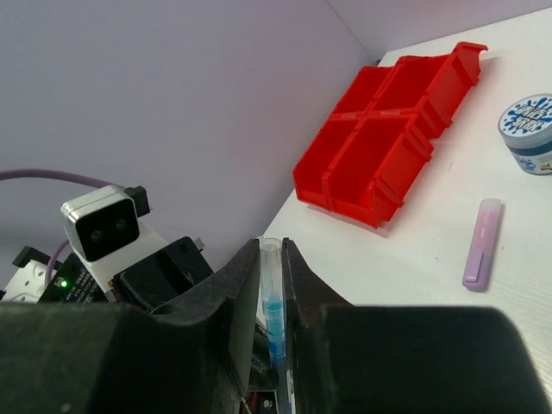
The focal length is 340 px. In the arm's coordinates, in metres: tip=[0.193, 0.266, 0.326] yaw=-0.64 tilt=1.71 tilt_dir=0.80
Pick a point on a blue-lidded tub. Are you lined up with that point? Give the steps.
Blue-lidded tub: pixel (526, 122)
Going straight down, the gripper lands at: (270, 247)
Gap right in the image: about 0.153 m
Gap up in the image: about 0.243 m
Image right, in the arm's axes = (cos(yaw), sin(yaw)) = (cos(-0.64), sin(-0.64)) = (0.802, -0.597)
Image up, in the arm's axes = (-sin(yaw), cos(yaw)) = (0.597, 0.802)
Move = gap right * image right + gap up * image up = 0.153 * (0.802, -0.597) + 0.243 * (0.597, 0.802) = (0.268, 0.104) m
Target = tip + move = (0.193, 0.266) + (0.268, 0.104) = (0.461, 0.370) m
Distance to move = sqrt(0.268^2 + 0.104^2) = 0.287 m
Lined up (within 0.02 m)? 0.287 >= 0.02, so no
